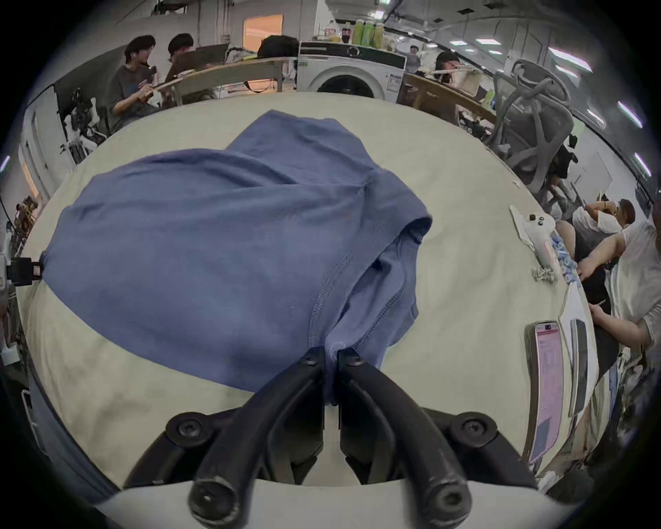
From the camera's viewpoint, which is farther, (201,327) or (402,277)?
(402,277)

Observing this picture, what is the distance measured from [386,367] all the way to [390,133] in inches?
15.79

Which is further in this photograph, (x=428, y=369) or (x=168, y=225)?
(x=168, y=225)

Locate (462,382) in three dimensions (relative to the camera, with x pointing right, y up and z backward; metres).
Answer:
(0.096, -0.085, -0.104)

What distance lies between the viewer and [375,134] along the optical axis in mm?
305

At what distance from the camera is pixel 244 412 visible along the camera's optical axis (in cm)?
5.7

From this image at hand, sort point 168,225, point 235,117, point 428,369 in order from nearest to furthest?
point 428,369
point 168,225
point 235,117

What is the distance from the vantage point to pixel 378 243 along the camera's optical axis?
0.138 metres

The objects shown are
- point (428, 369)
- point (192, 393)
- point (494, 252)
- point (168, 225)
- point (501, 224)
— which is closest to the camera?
point (192, 393)

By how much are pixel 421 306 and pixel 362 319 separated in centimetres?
5.4

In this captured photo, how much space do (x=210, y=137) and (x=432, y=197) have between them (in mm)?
370

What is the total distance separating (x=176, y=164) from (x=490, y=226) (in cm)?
41.3

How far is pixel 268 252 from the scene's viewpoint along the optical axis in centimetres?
13.2

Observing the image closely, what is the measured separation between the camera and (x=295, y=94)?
55.2 centimetres

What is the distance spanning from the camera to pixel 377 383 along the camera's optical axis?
2.72 inches

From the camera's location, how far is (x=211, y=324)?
10.4 centimetres

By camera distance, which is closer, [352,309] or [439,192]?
[352,309]

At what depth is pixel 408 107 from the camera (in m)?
0.642

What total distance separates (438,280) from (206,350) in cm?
17.9

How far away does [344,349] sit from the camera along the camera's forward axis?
3.95 inches

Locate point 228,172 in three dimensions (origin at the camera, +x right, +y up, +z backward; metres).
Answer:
(-0.103, 0.094, -0.167)

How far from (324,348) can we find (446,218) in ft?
0.617

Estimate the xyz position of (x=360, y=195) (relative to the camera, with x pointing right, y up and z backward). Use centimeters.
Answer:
(2.7, 6.2, -16.6)
